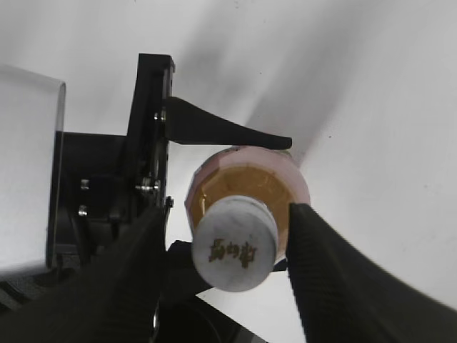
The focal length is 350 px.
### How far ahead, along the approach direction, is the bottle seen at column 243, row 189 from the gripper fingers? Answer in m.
About 0.034 m

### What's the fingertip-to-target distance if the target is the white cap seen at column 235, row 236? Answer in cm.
About 0.6 cm

